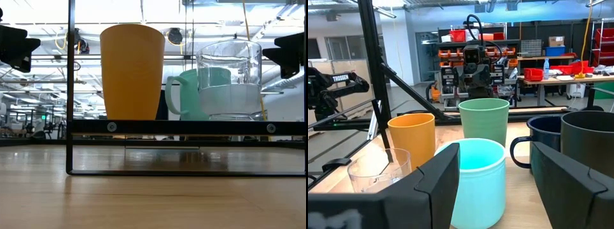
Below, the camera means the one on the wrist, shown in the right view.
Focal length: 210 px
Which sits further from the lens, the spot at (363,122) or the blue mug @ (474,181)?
the spot at (363,122)

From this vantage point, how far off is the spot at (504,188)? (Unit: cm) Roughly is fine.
24 cm

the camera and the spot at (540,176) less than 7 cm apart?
no

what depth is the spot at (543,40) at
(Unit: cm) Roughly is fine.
449 cm

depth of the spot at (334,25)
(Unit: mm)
4879 mm

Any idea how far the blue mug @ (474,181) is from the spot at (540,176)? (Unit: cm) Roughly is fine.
13 cm

